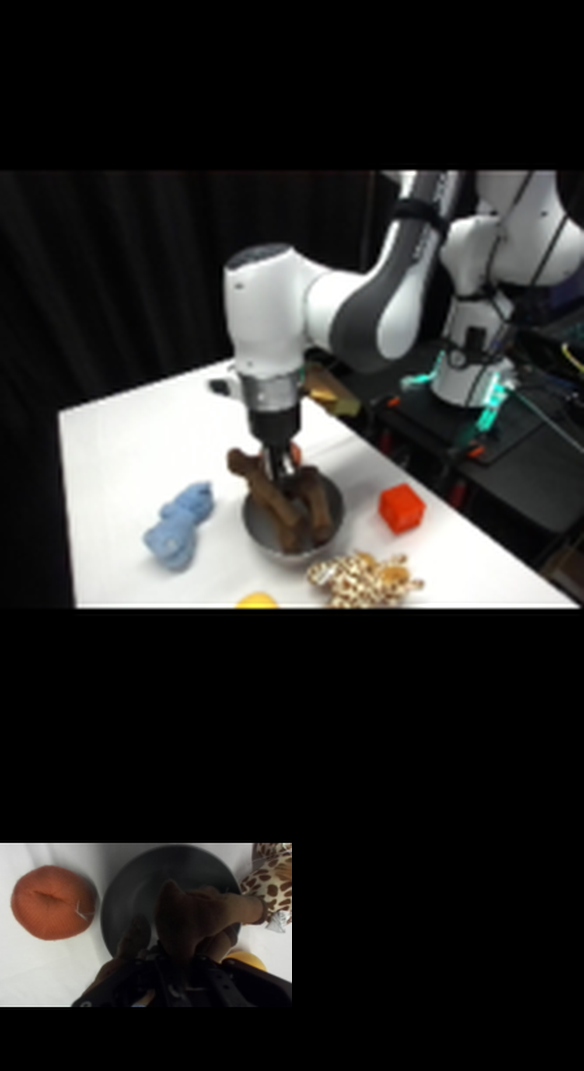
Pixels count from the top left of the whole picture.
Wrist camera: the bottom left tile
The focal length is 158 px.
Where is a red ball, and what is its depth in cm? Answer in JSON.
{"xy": [54, 902], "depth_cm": 16.6}
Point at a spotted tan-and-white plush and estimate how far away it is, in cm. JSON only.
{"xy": [273, 877], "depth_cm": 18.8}
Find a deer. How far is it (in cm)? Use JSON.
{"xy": [196, 919], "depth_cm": 12.0}
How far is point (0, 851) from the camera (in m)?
0.20
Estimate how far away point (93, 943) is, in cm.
25.2
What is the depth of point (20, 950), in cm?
24.6
